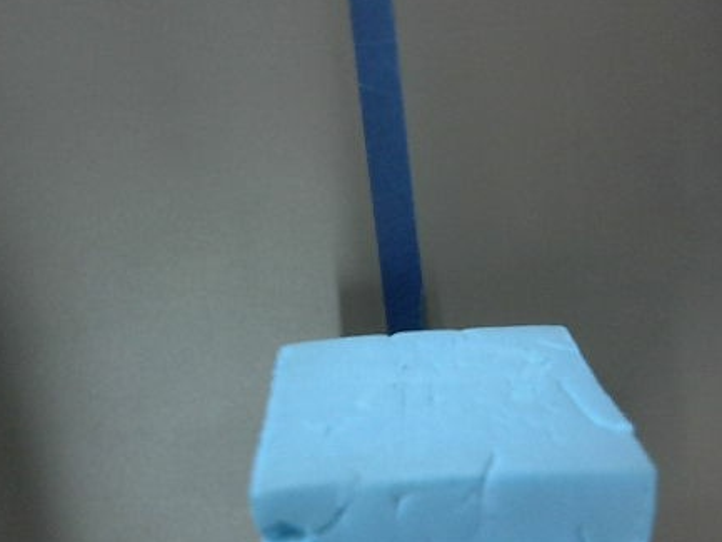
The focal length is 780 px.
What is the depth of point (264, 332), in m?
0.197
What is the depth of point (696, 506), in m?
0.201
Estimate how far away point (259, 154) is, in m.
0.187
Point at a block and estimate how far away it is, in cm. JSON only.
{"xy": [452, 482], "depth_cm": 10.9}
